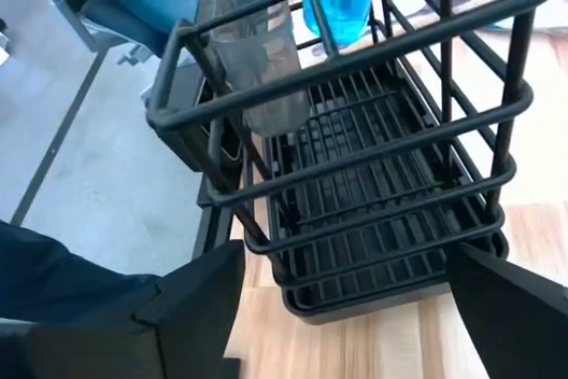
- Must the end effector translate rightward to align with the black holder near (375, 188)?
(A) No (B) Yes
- (B) Yes
